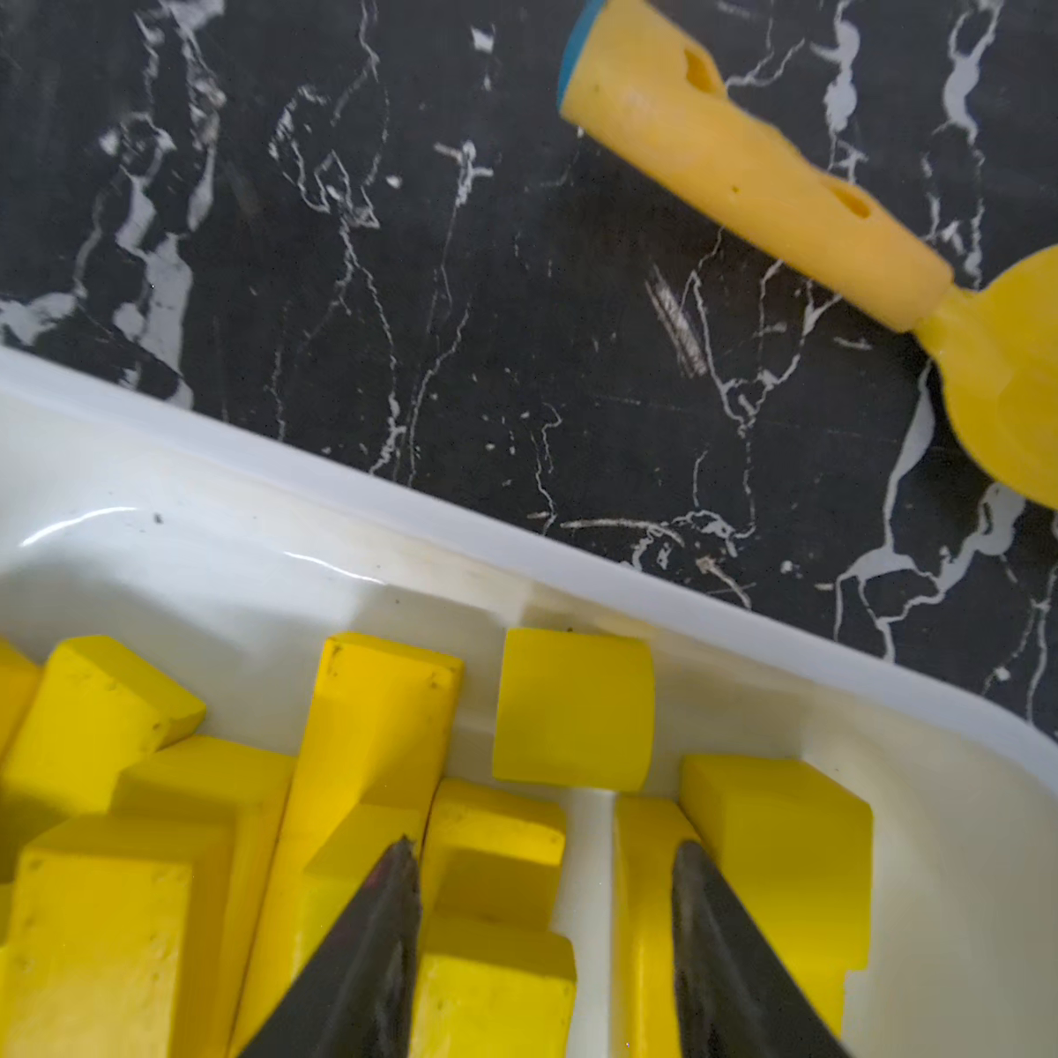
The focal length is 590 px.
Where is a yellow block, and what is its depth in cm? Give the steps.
Location: (576, 699)
Endpoints: (498, 702), (653, 717)
Span in pixels = √((653 − 498)² + (717 − 702)²) = 156 px
Physical span ≈ 3.0 cm
Depth = focal length × physical span / span in pixels = 590 × 3.0 / 156 = 11.3 cm
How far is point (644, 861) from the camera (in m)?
0.119
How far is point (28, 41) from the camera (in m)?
0.148
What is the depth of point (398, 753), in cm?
12.4
